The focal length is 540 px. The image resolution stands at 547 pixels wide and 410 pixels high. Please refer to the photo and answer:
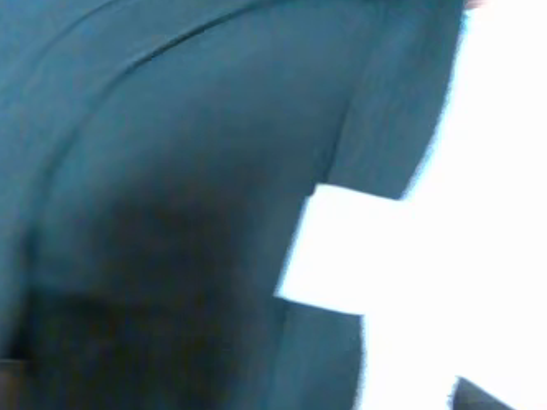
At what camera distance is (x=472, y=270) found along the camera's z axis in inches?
9.44

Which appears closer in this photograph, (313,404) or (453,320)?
(313,404)

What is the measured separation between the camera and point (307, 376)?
0.137 m

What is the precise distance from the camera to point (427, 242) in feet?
0.799

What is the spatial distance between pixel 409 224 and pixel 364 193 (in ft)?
0.366

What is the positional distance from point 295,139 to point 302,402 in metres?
0.067

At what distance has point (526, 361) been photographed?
0.757 feet

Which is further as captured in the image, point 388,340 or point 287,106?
point 388,340

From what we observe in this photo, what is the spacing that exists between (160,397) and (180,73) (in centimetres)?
8.2

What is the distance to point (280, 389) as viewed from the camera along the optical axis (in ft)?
0.442

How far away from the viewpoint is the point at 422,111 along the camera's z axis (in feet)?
0.488

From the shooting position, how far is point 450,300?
0.239 meters

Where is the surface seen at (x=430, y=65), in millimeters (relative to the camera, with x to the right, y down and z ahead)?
(43, -38, 150)

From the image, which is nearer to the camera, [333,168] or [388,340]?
[333,168]

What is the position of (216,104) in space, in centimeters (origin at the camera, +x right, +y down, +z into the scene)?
(-1.5, -2.6, 13.7)

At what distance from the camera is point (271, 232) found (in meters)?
0.137

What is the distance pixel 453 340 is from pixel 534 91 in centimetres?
11.7

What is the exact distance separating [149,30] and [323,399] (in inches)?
4.21

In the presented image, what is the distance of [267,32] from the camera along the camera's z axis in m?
0.141

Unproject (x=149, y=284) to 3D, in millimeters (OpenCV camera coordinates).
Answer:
(-31, 19, 130)

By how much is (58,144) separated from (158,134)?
28mm
